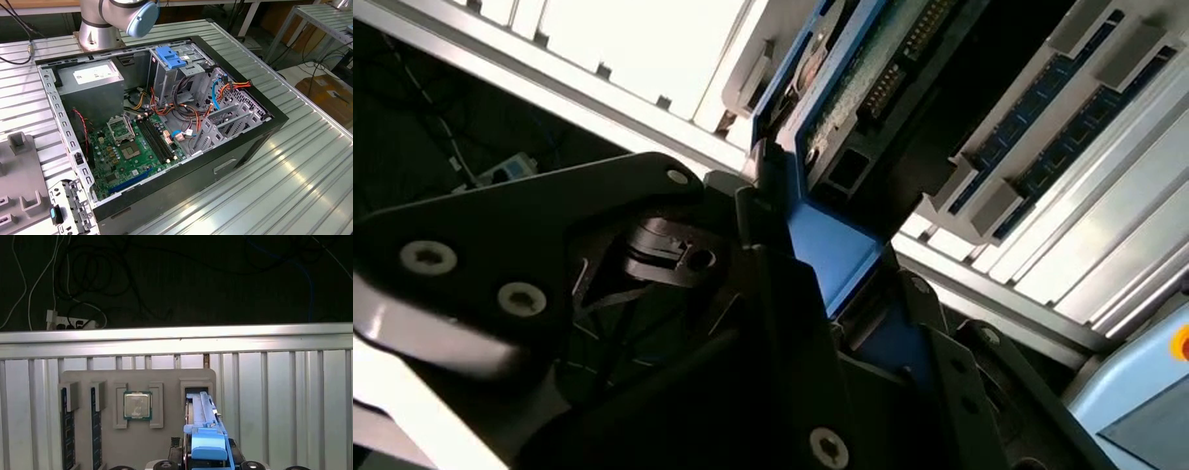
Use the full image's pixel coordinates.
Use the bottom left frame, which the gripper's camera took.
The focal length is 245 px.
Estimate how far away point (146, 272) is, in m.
1.168
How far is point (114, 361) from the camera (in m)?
0.333
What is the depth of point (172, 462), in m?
0.112
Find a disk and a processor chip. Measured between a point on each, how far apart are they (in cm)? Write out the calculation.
Disk: at (203, 416), depth ≈ 18.2 cm
Processor chip: at (136, 406), depth ≈ 31.4 cm
Offset in the image plane ≈ 8.2 cm
Depth offset = 31.4 − 18.2 = 13.2 cm
Total distance = √(offset in the image plane² + depth offset²) = √(8.2² + 13.2²) = 15.5 cm
